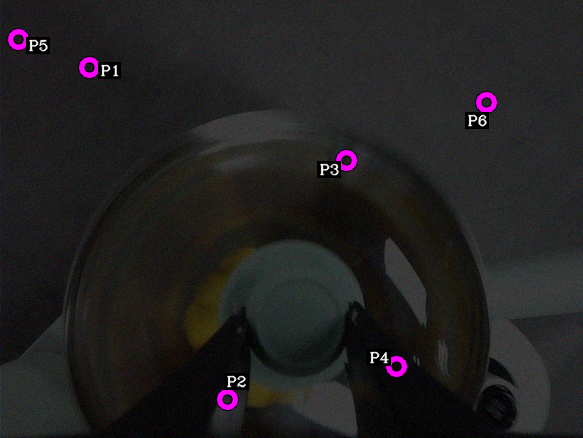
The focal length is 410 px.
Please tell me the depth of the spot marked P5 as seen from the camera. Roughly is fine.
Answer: ~32 centimetres
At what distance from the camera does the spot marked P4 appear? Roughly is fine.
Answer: ~9 centimetres
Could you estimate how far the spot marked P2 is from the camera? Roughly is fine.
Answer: ~8 centimetres
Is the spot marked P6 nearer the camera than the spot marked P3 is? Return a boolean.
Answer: false
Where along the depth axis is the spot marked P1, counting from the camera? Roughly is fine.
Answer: ~32 centimetres
